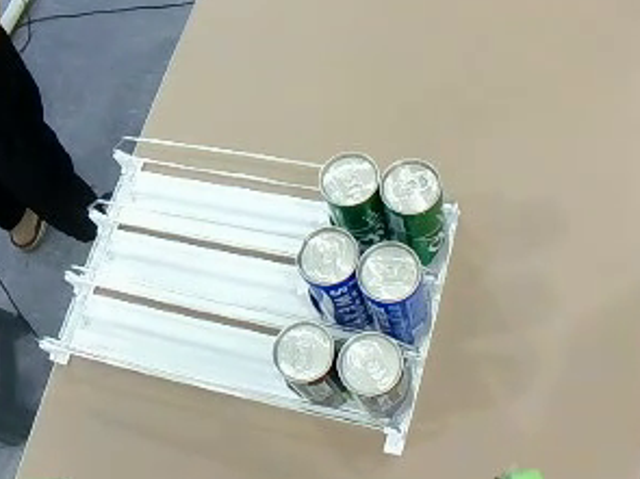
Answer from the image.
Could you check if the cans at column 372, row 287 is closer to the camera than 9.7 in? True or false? false
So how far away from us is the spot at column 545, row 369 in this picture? 70.1 cm
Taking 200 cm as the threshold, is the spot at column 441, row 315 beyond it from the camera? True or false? false
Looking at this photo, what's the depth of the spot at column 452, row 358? 72.0 cm
